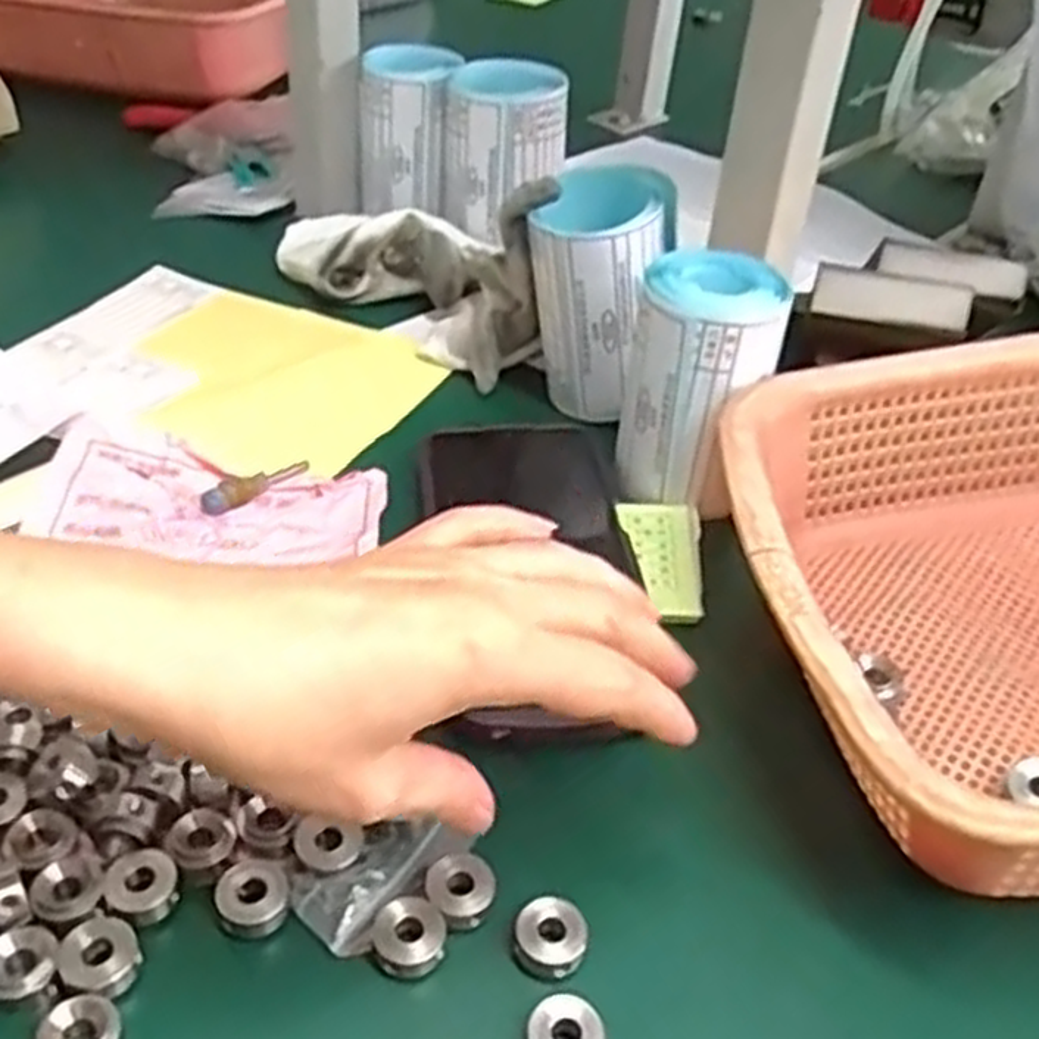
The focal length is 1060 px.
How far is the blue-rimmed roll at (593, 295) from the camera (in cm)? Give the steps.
Edge pixels: (601, 165), (601, 424)
Actual span ≈ 11.8 cm
Span in the image = 424 - 165 = 259 px
Distance from the camera = focal length · actual span / span in the image = 1060 · 11.8 / 259 = 48.3 cm
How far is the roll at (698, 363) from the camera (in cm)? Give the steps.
Edge pixels: (727, 250), (666, 504)
Actual span ≈ 10.9 cm
Span in the image = √((727 - 666)² + (504 - 250)²) = 261 px
Distance from the camera = focal length · actual span / span in the image = 1060 · 10.9 / 261 = 44.3 cm
